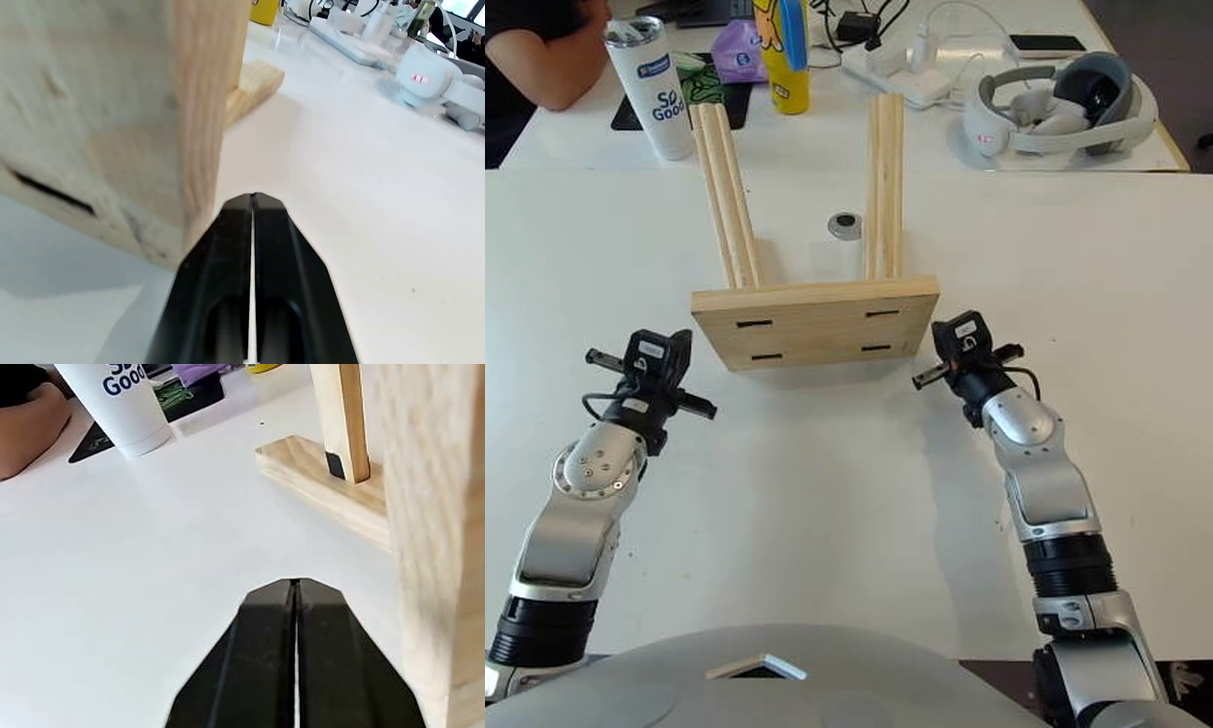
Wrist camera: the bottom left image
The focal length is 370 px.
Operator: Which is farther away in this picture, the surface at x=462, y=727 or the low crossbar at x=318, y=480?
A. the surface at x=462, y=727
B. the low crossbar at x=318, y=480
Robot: B
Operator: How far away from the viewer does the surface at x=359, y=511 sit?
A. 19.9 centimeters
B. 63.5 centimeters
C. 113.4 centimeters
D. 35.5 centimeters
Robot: A
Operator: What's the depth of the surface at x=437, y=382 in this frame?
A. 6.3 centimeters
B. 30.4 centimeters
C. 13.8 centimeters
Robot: A
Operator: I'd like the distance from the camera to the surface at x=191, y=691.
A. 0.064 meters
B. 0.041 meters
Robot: A
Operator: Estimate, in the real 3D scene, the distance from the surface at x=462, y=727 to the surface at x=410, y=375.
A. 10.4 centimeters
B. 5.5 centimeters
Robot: A
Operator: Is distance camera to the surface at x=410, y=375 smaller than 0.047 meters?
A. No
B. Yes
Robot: A
